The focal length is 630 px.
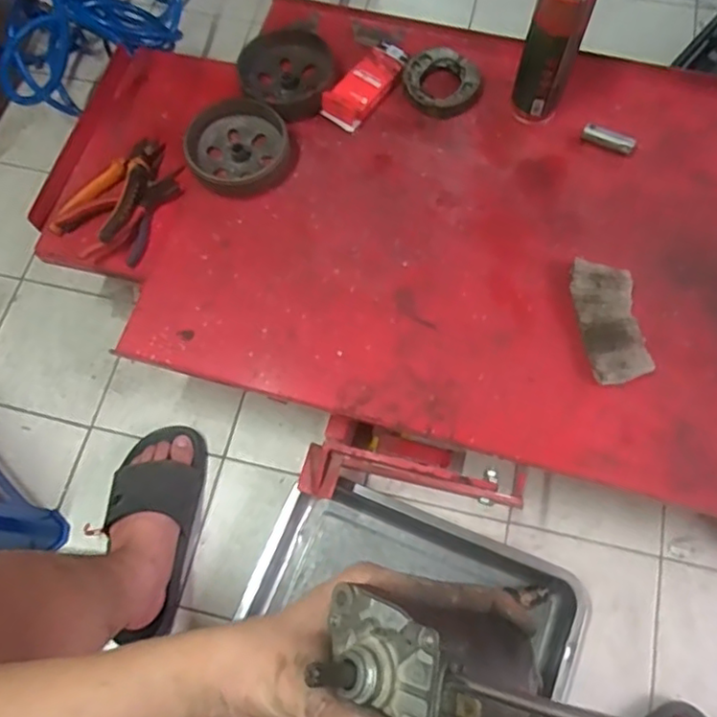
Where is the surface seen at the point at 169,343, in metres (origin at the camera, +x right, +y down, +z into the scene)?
(-0.232, -0.018, 0.776)

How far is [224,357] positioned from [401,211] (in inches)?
12.07

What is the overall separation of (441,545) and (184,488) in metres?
0.359

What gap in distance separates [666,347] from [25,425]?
2.898ft

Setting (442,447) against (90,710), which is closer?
(90,710)

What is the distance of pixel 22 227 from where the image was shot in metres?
1.105

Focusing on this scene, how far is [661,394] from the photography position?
73.3cm

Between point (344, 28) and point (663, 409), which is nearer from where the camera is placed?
point (663, 409)

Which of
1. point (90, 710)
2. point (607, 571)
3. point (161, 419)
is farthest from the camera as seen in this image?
point (161, 419)

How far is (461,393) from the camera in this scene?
740 millimetres

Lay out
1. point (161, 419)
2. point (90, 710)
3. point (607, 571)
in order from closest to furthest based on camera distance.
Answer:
point (90, 710)
point (607, 571)
point (161, 419)

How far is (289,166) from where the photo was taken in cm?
87.5

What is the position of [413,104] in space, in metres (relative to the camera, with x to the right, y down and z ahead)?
(0.078, -0.359, 0.895)

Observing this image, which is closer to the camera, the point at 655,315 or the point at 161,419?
the point at 655,315

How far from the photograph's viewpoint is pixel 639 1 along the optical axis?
1.218 m

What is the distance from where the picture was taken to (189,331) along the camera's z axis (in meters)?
0.782

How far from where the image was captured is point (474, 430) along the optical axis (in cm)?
72.7

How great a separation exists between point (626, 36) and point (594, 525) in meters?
0.867

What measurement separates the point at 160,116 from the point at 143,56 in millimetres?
140

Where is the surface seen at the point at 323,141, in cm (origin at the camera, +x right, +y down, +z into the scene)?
(-4.9, -30.2, 88.2)

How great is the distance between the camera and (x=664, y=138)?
2.904ft

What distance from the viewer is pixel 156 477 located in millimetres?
849

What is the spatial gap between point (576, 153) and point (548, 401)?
1.230ft
